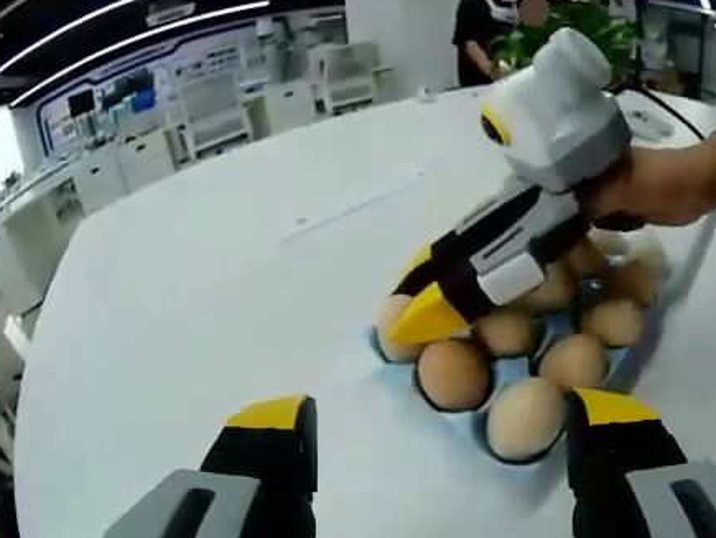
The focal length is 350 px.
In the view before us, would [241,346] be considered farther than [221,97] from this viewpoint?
No

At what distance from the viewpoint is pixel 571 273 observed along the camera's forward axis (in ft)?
0.713

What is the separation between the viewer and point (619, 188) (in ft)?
0.486

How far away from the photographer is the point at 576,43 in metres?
0.118

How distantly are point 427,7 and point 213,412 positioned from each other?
11.183ft

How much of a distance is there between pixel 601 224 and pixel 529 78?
4.06 inches

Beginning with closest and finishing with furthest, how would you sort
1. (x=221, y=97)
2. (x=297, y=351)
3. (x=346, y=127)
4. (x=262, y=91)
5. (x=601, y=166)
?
(x=601, y=166) → (x=297, y=351) → (x=346, y=127) → (x=221, y=97) → (x=262, y=91)

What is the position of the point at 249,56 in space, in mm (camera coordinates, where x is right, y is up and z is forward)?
(-2297, 3882, 5569)

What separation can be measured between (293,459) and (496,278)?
13.5 cm

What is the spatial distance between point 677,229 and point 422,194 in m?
0.348

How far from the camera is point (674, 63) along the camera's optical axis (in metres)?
3.347

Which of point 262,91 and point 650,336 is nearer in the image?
point 650,336

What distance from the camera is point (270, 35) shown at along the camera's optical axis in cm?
531.9

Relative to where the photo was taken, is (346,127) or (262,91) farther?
(262,91)

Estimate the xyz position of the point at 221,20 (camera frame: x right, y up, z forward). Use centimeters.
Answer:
(-283.4, 435.3, 490.9)

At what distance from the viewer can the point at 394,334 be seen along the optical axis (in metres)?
0.206

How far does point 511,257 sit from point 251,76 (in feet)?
22.855

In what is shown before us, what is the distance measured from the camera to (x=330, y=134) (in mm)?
833

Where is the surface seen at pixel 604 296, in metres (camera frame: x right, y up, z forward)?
(0.169, -0.024, 0.199)

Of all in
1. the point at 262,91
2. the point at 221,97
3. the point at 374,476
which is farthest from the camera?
the point at 262,91

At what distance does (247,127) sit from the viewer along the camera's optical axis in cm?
227.9

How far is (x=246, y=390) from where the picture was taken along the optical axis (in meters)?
0.256

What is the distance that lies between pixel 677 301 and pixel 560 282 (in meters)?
0.146
